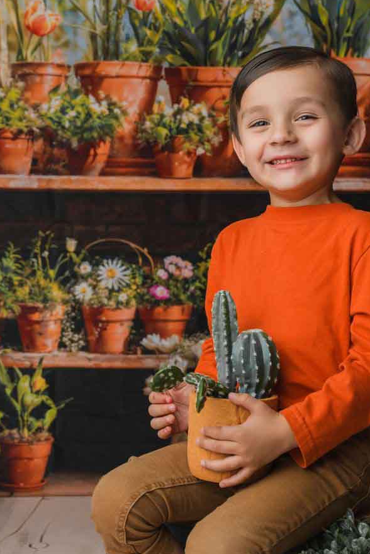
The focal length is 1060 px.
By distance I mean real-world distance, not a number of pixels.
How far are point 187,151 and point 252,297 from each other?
4.16ft

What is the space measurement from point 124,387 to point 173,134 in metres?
0.78

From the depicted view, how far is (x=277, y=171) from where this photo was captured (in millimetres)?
1773

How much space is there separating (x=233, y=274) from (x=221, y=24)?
1389 mm

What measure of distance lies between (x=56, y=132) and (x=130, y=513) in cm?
161

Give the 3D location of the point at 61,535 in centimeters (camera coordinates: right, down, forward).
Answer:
(-31, 65, 270)

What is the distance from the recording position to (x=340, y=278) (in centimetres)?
174

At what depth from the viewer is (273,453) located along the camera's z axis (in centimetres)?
162

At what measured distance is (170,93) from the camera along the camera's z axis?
3.11m

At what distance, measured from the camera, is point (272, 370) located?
1647 millimetres

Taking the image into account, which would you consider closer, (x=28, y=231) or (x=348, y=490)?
(x=348, y=490)

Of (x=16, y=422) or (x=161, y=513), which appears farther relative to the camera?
(x=16, y=422)

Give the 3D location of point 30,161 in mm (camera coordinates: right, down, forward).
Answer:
(-444, -334, 3105)

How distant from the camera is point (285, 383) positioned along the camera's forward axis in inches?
69.5

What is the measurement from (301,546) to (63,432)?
1.59 m

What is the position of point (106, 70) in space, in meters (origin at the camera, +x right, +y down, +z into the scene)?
(-0.22, -0.59, 3.04)

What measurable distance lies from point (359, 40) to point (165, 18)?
1.85 ft

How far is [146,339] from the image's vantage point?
3.10 metres

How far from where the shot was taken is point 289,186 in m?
1.77

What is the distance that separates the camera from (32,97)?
310 centimetres
